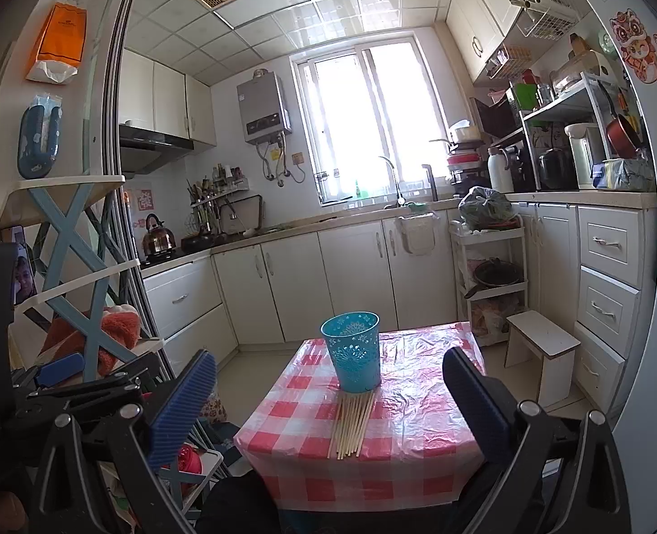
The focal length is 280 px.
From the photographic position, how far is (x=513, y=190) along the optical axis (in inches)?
51.83

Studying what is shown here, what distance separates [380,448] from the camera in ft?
1.308

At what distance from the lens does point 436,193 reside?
180.1 centimetres

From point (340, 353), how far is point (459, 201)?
47.34 inches

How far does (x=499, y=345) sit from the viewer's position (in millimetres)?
1236

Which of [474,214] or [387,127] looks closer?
[474,214]

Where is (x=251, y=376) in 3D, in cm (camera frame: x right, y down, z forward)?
(-46.9, 66.4, 155.2)

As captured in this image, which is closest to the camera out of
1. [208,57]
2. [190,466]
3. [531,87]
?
[190,466]

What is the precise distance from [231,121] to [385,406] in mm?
2413

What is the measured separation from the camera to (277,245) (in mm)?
1661

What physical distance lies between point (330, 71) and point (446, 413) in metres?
2.483

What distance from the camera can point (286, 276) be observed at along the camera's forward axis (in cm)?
169.1

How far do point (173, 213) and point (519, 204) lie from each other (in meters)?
2.481

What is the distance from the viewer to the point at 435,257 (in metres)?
1.473

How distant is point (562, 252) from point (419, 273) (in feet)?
2.697

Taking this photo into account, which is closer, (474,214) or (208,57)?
(474,214)

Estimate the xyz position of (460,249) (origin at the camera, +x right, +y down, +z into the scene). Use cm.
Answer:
(65.5, -9.1, 127.1)

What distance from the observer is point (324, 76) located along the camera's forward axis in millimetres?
1974

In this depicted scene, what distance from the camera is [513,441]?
0.202 feet

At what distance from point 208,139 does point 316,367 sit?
83.76 inches

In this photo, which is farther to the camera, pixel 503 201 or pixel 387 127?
pixel 387 127

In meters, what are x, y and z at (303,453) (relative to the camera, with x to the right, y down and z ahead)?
(-0.045, 0.335, 0.418)

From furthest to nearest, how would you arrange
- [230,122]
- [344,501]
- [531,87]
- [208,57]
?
1. [230,122]
2. [208,57]
3. [531,87]
4. [344,501]
